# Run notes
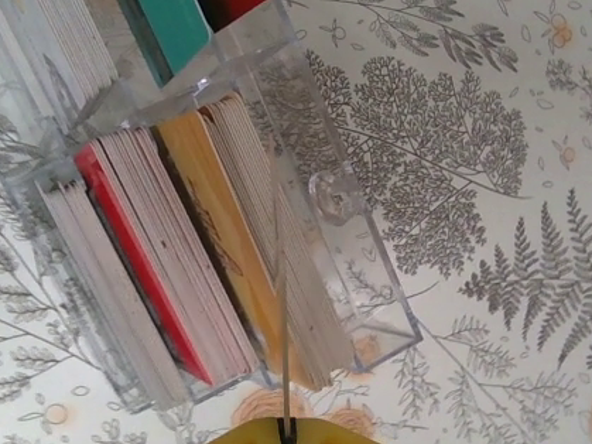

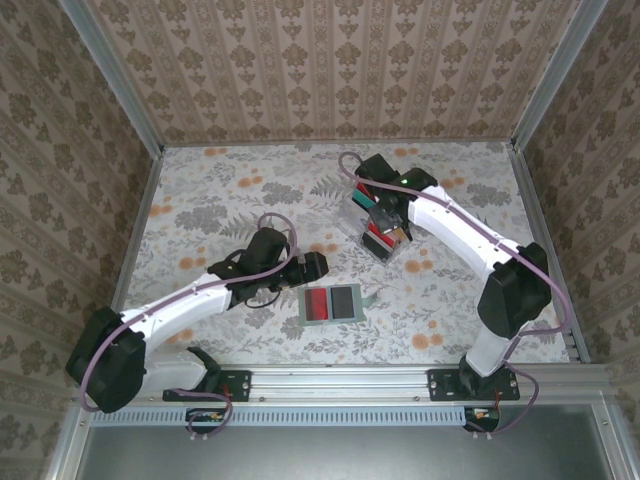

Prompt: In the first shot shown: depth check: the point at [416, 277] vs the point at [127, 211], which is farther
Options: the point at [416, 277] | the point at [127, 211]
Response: the point at [416, 277]

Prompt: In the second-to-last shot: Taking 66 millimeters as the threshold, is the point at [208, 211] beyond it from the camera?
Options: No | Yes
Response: Yes

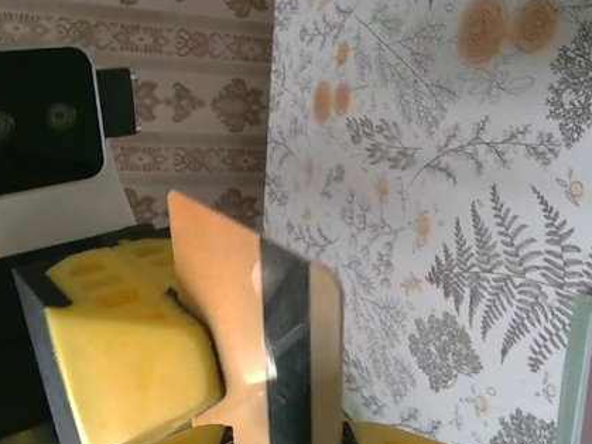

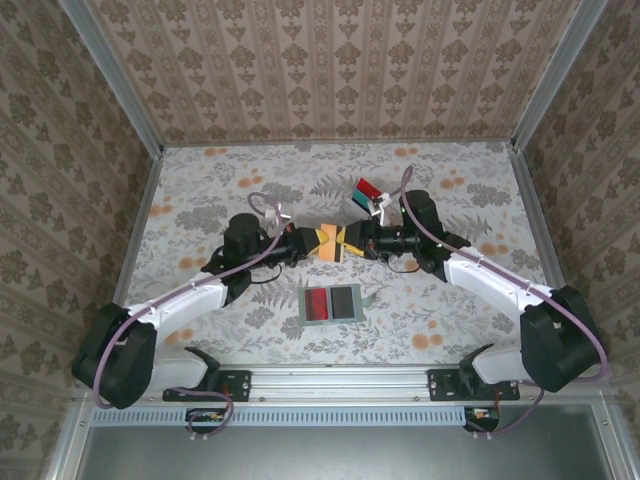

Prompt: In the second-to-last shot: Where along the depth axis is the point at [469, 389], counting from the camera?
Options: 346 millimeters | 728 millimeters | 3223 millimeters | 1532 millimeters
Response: 346 millimeters

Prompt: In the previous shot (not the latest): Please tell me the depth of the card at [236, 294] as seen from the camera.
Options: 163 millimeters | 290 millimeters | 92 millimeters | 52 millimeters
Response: 92 millimeters

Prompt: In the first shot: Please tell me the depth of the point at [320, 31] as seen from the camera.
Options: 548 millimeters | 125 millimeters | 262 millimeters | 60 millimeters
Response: 262 millimeters

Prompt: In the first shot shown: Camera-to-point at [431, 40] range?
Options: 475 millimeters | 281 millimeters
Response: 281 millimeters

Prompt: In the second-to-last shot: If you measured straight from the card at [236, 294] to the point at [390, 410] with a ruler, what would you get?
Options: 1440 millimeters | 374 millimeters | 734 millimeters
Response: 374 millimeters

